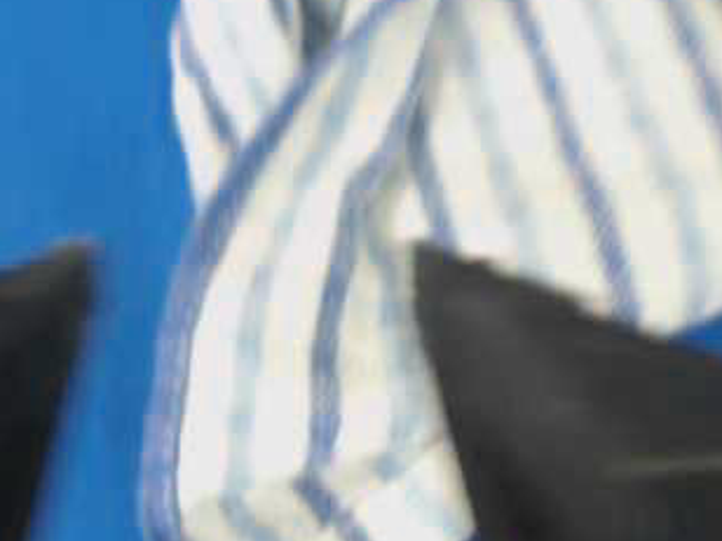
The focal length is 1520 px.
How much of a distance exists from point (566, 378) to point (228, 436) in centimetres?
18.4

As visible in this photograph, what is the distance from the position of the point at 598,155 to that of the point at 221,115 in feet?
0.245

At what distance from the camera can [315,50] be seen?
0.310 metres

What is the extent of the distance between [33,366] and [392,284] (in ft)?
0.546

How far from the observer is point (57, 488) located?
0.284 meters

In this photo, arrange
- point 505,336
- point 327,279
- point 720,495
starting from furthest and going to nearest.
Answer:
point 327,279, point 505,336, point 720,495

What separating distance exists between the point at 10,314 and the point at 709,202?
0.196 meters

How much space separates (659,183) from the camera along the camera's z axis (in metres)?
0.299

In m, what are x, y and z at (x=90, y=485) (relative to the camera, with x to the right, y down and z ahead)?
(-0.051, 0.040, 0.284)

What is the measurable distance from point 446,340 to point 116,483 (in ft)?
0.530

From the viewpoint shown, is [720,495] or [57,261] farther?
[57,261]

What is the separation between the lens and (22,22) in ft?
1.037

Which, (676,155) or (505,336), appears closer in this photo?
(505,336)

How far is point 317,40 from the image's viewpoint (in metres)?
0.311

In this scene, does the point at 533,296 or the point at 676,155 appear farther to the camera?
the point at 676,155

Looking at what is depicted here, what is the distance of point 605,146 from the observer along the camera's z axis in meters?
0.303

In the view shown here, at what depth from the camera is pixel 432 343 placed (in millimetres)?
141

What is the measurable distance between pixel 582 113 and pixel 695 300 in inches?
1.79

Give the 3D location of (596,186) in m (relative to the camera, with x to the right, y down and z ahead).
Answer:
(0.045, -0.016, 0.299)

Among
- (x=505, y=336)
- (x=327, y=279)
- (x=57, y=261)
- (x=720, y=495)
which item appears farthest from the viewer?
(x=327, y=279)

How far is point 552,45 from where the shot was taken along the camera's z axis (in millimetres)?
311

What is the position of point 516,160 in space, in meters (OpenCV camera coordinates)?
(0.030, -0.022, 0.300)

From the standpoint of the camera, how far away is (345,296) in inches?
11.36
